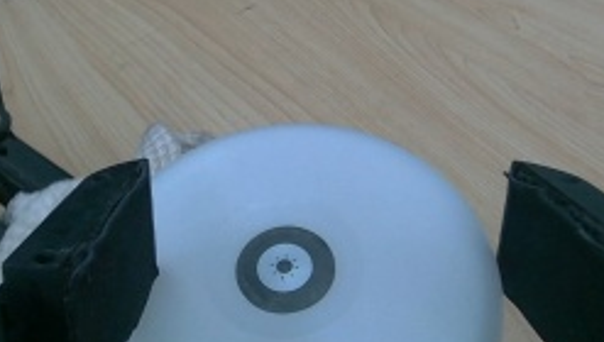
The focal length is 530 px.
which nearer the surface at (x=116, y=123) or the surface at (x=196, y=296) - The surface at (x=196, y=296)
